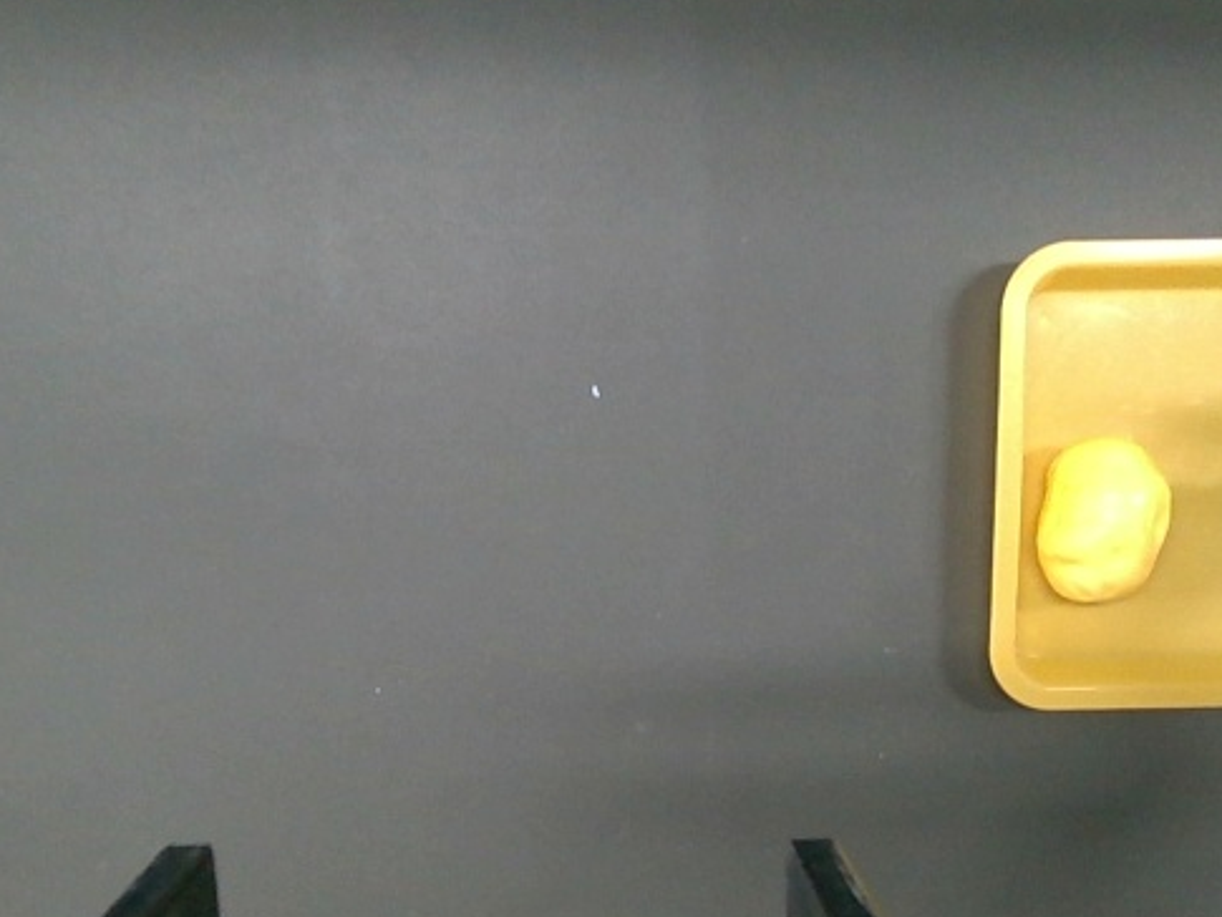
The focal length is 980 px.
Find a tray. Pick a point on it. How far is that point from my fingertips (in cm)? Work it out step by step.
Where the fingertips would meet: pixel (505, 906), depth ≈ 16.4 cm
Tray: pixel (1218, 351), depth ≈ 55.8 cm
Forward = object depth - fingertip depth = 55.8 - 16.4 = 39.4 cm
Right of the fingertips ≈ 38.6 cm
Down from the fingertips ≈ -17.0 cm
Total distance = sqrt(forward^2 + right^2 + down^2) = sqrt(39.4^2 + 38.6^2 + (-17.0)^2) = 57.7 cm
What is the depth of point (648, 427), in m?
0.567
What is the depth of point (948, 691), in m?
0.585
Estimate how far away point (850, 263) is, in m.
0.556
